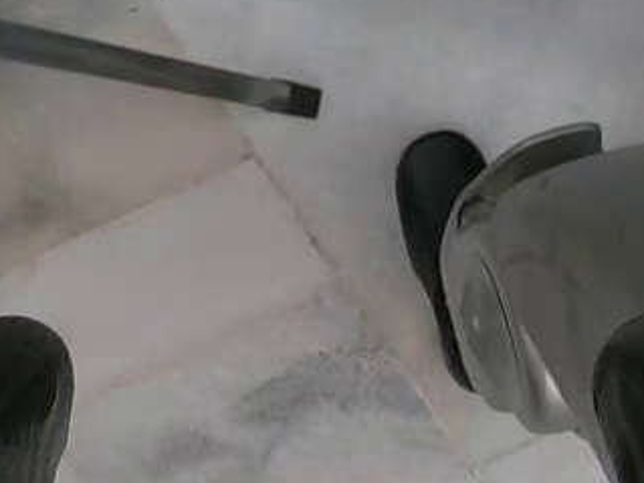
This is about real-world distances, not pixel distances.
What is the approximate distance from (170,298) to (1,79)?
19.6cm

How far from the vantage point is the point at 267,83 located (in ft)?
1.739

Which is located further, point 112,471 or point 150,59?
point 112,471

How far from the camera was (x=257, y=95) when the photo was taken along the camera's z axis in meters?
0.523

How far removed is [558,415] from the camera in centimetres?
26.0

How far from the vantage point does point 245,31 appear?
0.567 m

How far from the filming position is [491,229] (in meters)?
0.278

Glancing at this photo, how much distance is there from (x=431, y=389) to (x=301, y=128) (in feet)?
0.687

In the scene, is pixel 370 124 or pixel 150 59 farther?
pixel 370 124

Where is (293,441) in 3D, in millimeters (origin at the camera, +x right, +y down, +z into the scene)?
(-21, 153, 606)

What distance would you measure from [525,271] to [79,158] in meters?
0.430

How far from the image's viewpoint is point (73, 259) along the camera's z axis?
23.42 inches

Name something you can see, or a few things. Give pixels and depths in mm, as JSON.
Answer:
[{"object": "metal rod", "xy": [11, 33], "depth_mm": 385}, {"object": "marble floor", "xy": [231, 346], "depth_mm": 599}]

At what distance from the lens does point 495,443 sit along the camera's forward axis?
59.6cm

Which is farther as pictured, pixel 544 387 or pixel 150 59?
pixel 150 59

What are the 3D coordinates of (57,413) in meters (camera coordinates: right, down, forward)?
(-0.031, 0.020, 0.093)

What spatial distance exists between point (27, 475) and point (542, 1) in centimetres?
53.7

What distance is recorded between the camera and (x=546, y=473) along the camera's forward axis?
1.956 feet
